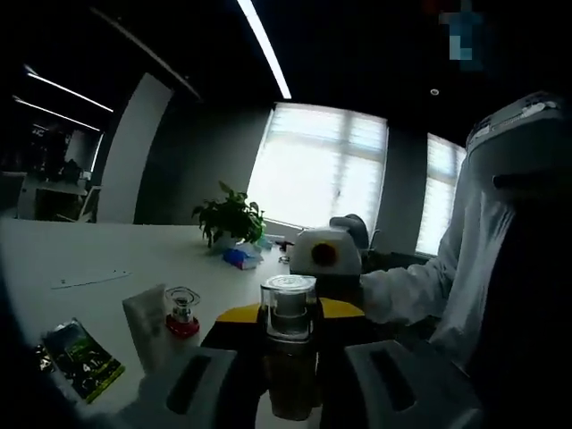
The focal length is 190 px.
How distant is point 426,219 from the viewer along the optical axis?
2073mm

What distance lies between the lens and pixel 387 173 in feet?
7.256

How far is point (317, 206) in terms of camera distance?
7.996 feet

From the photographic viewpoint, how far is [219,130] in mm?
2678

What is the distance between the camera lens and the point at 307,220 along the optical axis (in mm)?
2455

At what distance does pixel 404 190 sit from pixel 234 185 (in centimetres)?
232.6

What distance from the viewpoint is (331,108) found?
95.95 inches

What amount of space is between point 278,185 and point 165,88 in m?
2.503

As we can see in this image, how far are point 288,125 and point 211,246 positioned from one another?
2.274m

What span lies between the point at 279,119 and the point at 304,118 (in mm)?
387

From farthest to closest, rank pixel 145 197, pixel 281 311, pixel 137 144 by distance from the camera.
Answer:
1. pixel 145 197
2. pixel 137 144
3. pixel 281 311

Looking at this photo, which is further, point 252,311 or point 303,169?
point 303,169

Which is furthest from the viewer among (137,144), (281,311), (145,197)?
(145,197)

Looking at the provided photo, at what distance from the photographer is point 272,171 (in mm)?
2598

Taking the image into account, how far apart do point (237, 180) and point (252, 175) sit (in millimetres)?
232

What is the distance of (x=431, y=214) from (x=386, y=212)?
717 mm

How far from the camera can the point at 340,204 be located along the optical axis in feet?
7.799

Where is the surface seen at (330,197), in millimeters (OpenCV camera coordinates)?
(527, -226, 2412)

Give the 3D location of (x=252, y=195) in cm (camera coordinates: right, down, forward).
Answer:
(-52.2, -27.1, 262.8)

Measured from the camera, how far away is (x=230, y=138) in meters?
2.640

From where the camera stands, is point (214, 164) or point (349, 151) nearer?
point (349, 151)

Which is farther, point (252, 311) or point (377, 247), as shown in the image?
point (377, 247)

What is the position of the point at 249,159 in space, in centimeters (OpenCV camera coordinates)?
(-56.4, -78.0, 257.0)
